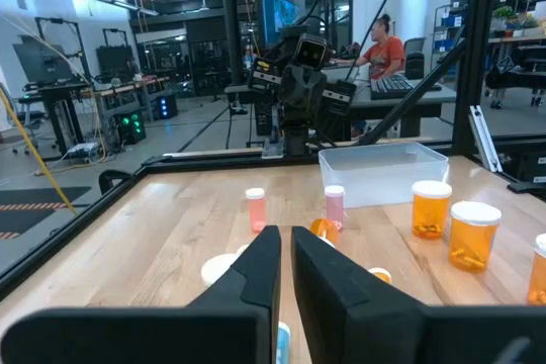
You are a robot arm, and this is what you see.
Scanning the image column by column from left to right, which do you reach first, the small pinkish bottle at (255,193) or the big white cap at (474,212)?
The small pinkish bottle
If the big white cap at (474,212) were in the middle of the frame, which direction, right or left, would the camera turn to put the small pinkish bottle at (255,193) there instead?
Left
